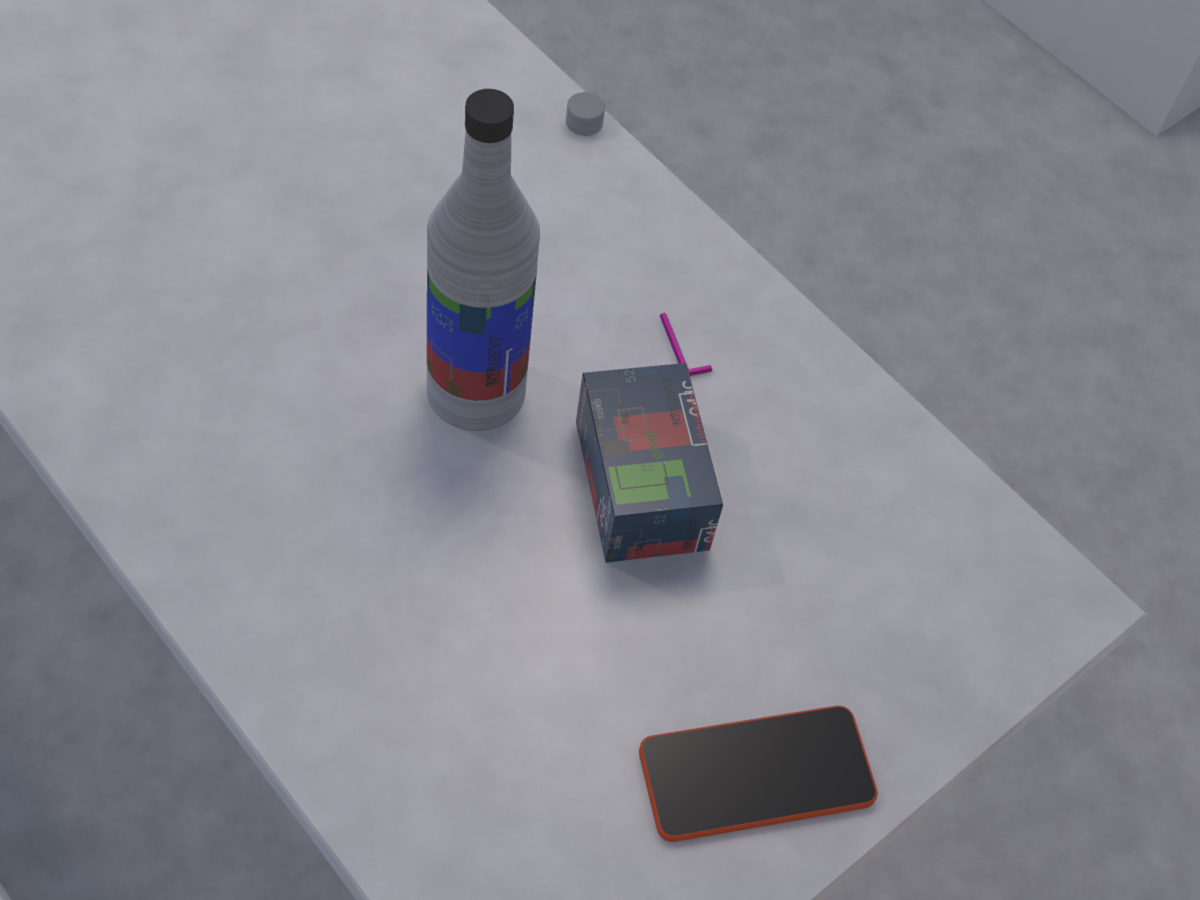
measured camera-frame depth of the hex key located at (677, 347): 128cm
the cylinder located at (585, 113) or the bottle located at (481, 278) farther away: The cylinder
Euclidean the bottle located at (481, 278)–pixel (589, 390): 14cm
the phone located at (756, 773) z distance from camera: 109cm
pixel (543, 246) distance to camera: 133cm
